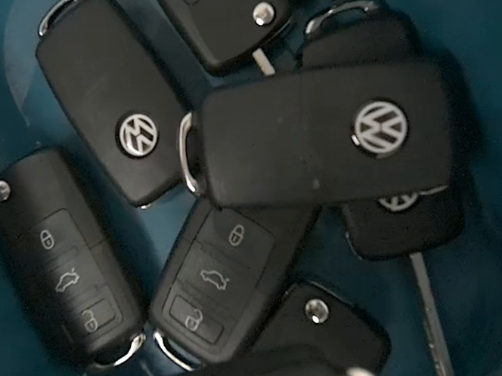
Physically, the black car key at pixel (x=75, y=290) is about 6.5cm in length.
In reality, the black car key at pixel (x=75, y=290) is 3.2cm wide.
